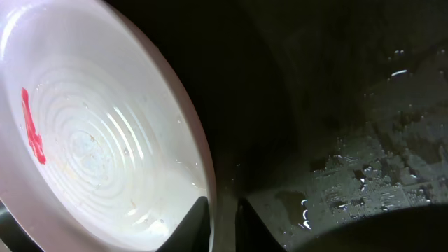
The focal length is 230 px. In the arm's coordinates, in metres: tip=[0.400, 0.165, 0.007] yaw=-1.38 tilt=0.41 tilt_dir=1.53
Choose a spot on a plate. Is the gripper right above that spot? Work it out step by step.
Plate: at (91, 140)
Going straight down, the gripper lands at: (232, 192)
Error right in the image ≈ -0.087 m
Error up in the image ≈ 0.012 m
Image right, in the arm's axes = (cos(yaw), sin(yaw)) = (cos(-1.38), sin(-1.38)) = (0.190, -0.982)
Image up, in the arm's axes = (-sin(yaw), cos(yaw)) = (0.982, 0.190)
Move = error right × image right + error up × image up = -0.087 × (0.190, -0.982) + 0.012 × (0.982, 0.190) = (-0.005, 0.088) m
Goal = tip + move = (0.400, 0.165) + (-0.005, 0.088) = (0.395, 0.253) m
Length of the move = √((-0.005)² + 0.088²) = 0.088 m
Lined up (within 0.02 m)? 0.088 ≥ 0.02, so no
